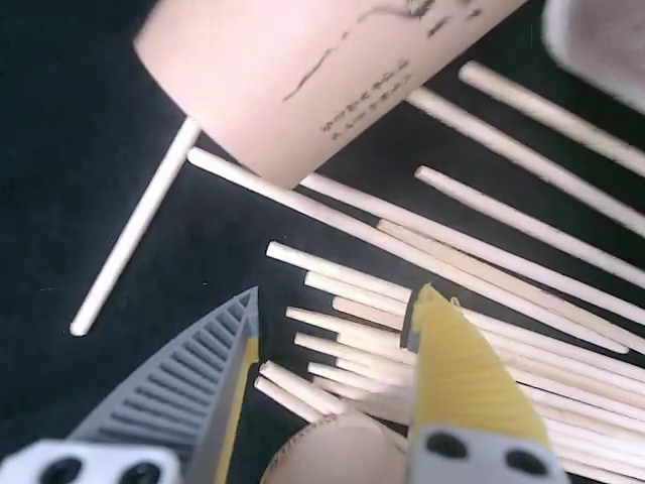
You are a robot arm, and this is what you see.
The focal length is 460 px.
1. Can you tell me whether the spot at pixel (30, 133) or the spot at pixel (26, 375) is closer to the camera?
The spot at pixel (30, 133)
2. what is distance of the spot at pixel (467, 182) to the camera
16.8 cm
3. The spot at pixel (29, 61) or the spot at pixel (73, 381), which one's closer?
The spot at pixel (29, 61)
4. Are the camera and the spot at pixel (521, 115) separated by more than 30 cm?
No
